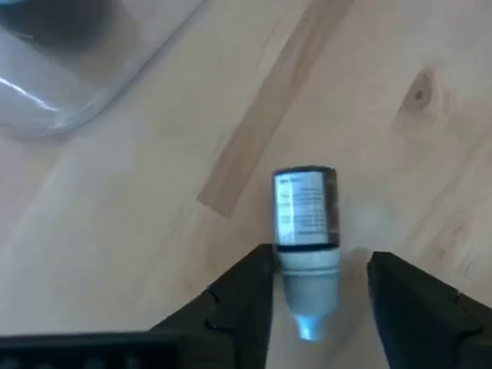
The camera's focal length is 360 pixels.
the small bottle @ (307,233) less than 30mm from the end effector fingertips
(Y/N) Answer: Y
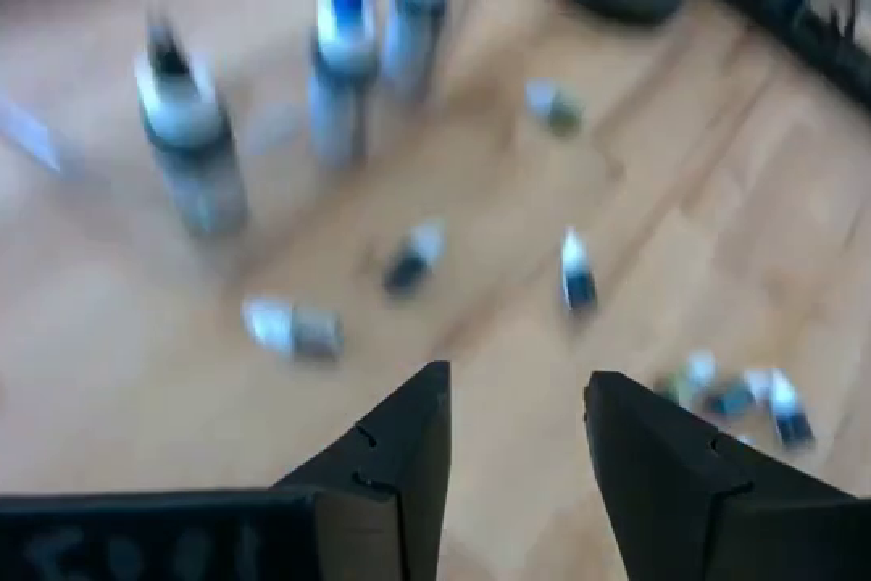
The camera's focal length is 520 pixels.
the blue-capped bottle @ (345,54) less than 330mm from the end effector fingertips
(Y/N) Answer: Y
